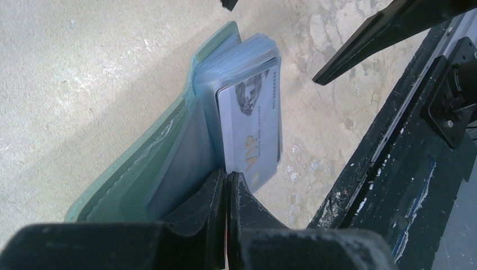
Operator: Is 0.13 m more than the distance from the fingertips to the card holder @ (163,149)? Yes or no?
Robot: yes
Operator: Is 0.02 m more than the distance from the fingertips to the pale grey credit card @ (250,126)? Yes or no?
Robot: no
